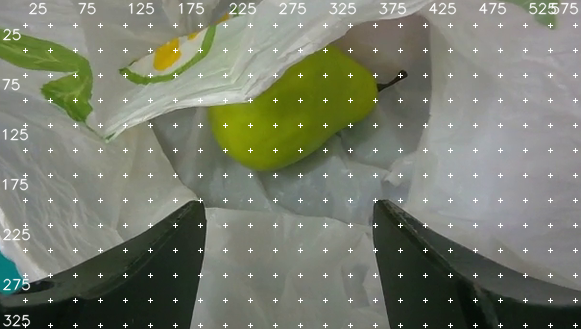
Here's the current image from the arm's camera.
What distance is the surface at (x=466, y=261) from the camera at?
It's roughly 3.5 inches from the lens.
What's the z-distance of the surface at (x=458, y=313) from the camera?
Looks like 2.9 inches.
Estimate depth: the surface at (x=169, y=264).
That's 4.1 inches.
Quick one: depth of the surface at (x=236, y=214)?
The camera is 8.7 inches from the surface at (x=236, y=214).
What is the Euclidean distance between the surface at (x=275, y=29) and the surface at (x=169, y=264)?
Straight line: 3.1 inches.
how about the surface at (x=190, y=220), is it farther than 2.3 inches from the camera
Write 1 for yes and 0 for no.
1
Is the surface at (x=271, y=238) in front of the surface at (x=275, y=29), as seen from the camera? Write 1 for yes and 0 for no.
0
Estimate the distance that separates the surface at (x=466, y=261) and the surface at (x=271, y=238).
It's about 5.6 inches.
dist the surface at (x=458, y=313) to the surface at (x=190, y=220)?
approx 3.2 inches
